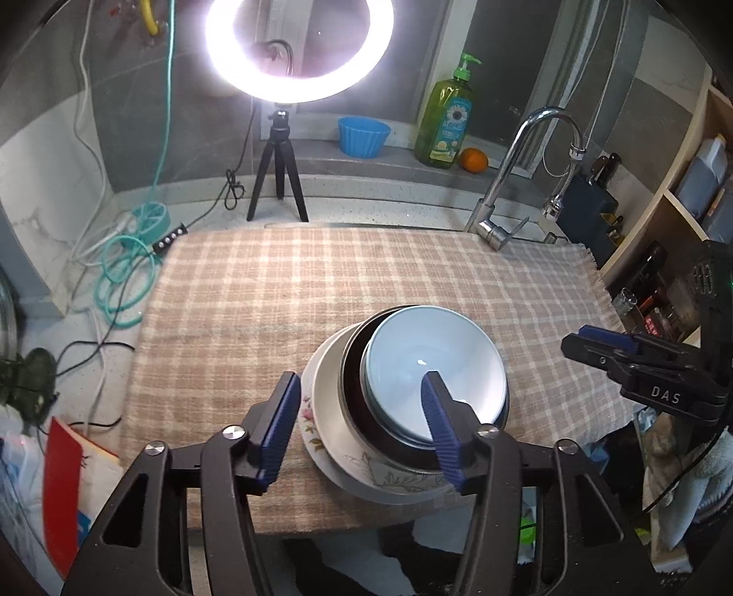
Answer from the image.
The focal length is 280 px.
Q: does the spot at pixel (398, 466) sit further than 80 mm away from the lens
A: yep
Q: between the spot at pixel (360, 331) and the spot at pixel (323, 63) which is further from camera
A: The spot at pixel (323, 63) is further.
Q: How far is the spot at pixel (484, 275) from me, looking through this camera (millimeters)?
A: Approximately 446 mm.
